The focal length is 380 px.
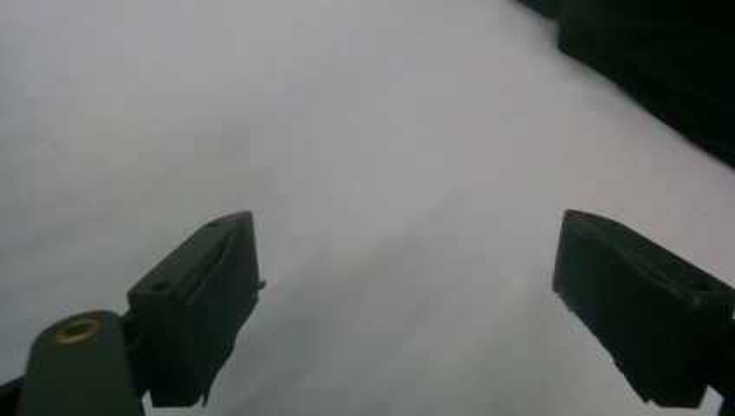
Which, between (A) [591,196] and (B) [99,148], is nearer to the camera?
(B) [99,148]

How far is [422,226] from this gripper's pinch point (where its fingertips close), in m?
0.033

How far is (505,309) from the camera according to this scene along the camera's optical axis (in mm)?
134

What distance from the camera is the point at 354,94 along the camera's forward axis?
6.75 inches

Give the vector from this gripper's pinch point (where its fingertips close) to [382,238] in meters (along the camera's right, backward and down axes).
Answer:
(-0.004, -0.027, 0.004)

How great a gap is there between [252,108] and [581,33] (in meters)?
0.180

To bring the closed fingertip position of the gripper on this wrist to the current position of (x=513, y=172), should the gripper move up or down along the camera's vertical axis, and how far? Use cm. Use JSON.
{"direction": "up", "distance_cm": 2.3}

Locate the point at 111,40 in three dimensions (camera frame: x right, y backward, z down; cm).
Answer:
(-11.4, -16.6, -7.5)

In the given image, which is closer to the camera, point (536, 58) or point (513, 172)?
point (513, 172)

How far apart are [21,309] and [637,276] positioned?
0.530 feet

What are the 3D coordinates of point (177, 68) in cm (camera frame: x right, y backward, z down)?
(-8.3, -16.4, -6.1)

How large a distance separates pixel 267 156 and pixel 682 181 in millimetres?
189

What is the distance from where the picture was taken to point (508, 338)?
129 mm

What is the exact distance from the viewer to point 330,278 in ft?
0.429

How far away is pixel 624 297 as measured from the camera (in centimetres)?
7.4

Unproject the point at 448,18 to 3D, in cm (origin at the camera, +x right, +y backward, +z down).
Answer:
(4.4, -20.7, -10.5)

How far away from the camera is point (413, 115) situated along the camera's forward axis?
0.170 meters

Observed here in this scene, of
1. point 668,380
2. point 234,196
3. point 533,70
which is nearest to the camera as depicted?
point 668,380

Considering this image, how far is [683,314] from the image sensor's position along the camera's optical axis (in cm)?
6.3

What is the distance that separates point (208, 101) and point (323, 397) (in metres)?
0.124

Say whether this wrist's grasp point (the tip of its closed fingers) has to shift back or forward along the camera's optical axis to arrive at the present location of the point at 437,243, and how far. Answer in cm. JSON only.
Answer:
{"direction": "forward", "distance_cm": 2.9}

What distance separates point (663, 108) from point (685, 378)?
0.183m

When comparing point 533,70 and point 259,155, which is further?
point 533,70

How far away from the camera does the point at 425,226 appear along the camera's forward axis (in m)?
0.145

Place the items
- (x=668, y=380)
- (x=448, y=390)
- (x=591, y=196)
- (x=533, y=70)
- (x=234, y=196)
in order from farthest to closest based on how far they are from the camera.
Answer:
(x=533, y=70)
(x=591, y=196)
(x=234, y=196)
(x=448, y=390)
(x=668, y=380)

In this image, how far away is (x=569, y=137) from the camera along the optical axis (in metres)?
0.177

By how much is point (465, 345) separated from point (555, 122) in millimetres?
119
